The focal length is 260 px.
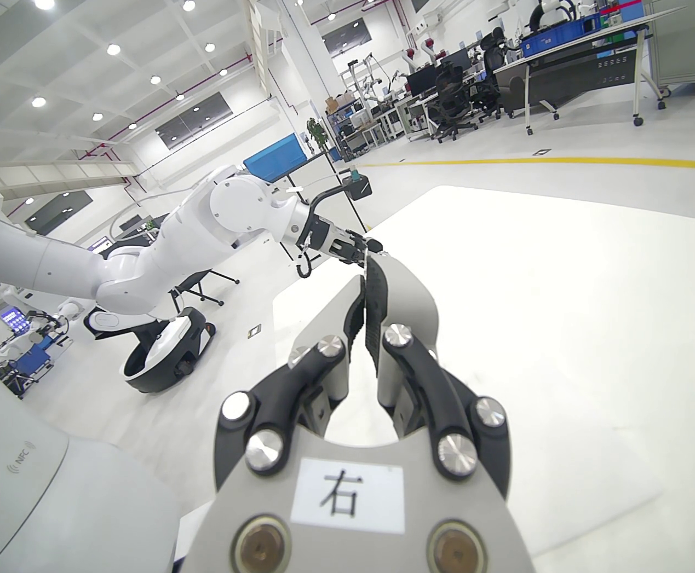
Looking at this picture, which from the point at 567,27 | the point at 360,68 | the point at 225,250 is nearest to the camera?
the point at 225,250

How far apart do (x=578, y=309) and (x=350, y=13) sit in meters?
7.30

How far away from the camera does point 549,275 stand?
327mm

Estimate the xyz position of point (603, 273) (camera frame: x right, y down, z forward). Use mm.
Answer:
(300, -14, 286)

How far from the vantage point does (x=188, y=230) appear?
371mm

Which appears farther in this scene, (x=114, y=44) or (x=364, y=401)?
(x=114, y=44)

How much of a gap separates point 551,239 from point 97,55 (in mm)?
5425

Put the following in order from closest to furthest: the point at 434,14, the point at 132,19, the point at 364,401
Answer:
the point at 364,401 < the point at 132,19 < the point at 434,14

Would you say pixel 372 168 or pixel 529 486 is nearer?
pixel 529 486

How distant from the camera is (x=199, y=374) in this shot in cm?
223.9

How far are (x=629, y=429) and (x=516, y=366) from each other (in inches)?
3.82

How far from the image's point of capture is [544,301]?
0.30m

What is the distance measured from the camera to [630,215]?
323 mm

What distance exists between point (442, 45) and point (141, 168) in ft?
22.59

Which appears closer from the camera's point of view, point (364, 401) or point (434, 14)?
point (364, 401)

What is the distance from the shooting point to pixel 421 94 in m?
3.90

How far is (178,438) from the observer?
1.74 m

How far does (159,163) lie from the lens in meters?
5.64

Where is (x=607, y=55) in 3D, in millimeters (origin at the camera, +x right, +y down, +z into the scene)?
(2014, -1777, 1655)

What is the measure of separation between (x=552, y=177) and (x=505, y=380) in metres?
2.16

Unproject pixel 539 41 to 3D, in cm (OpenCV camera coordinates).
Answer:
(169.5, -215.0, 197.4)

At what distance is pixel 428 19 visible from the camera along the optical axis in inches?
174.31

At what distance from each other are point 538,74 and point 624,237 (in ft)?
10.31
